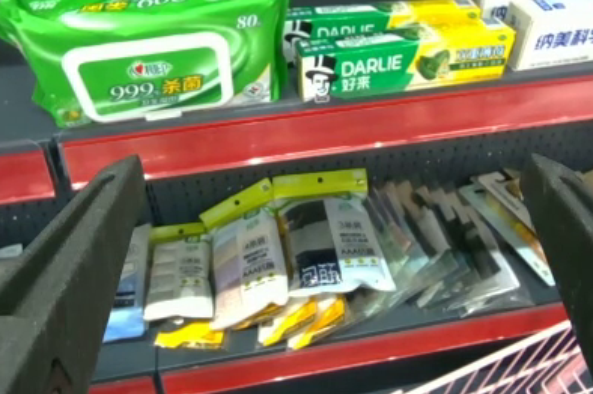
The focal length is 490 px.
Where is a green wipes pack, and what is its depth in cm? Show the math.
Location: (154, 47)
Edges: (27, 62), (280, 28)
Size in the image = √((280 - 27)² + (62 - 28)²) = 255 px
Actual size ≈ 18.4 cm
Distance from the camera = focal length × actual size / size in the image = 490 × 18.4 / 255 = 35.4 cm
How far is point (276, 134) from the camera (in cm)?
43.1
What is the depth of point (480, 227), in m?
1.026
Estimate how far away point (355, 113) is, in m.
0.442
